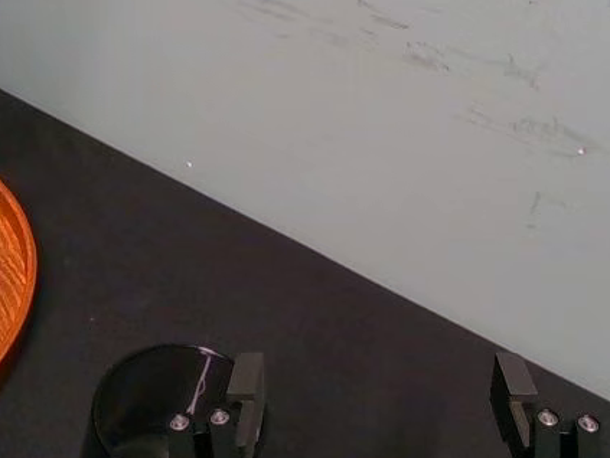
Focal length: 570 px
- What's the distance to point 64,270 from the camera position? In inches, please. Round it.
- The depth is 14 inches.
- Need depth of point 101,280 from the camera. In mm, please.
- It's roughly 350 millimetres from the lens.
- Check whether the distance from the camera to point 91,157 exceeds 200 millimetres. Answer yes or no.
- Yes
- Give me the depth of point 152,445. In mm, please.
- I'd estimate 269 millimetres.
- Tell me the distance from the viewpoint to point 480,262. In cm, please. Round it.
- I'd estimate 41 centimetres.
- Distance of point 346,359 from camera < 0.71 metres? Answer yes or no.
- Yes
